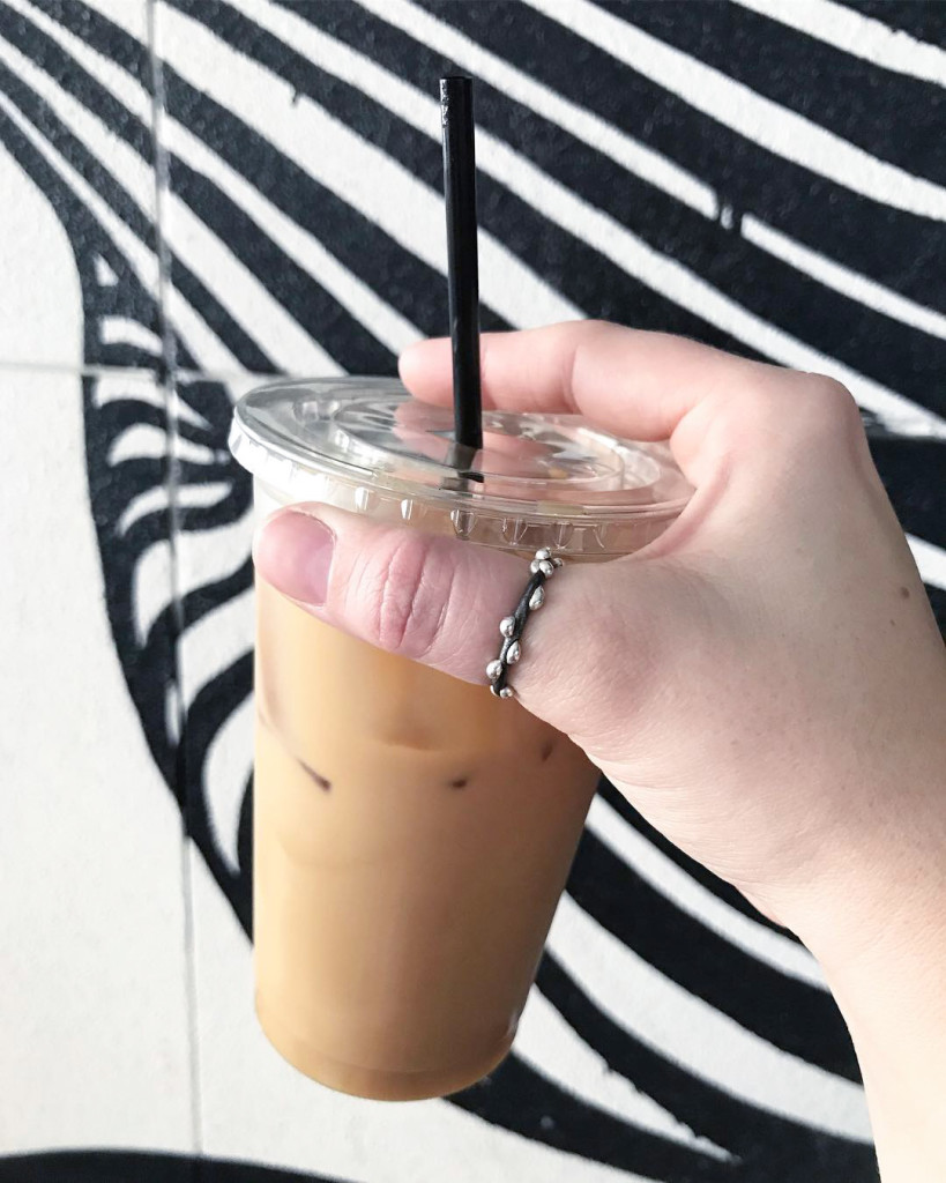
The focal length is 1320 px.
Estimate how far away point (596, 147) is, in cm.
31.9
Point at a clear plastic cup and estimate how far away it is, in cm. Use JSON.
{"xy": [414, 745], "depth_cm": 26.9}
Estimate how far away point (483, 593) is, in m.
0.23
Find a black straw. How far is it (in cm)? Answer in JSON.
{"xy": [461, 254], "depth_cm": 26.7}
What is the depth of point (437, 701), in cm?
26.4
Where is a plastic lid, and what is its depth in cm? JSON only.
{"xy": [442, 495], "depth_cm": 25.2}
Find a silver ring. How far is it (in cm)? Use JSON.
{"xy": [519, 622], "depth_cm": 23.5}
